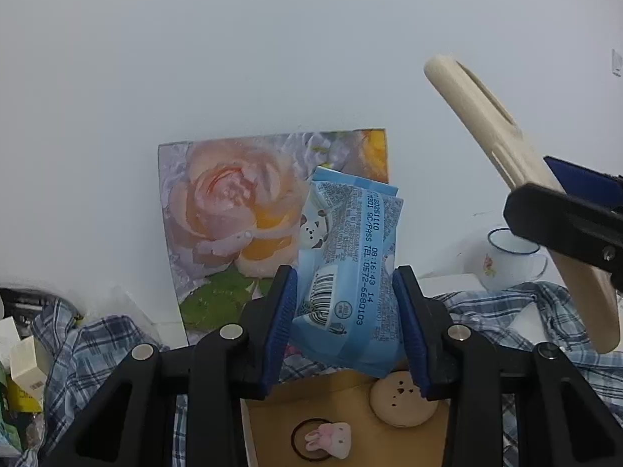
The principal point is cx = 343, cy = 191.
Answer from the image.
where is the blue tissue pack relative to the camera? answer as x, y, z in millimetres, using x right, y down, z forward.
(0, 39, 88)
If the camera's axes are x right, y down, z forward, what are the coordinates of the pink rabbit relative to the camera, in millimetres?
(-13, 245, 237)
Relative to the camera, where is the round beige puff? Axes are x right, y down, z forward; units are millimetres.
(59, 240, 293)
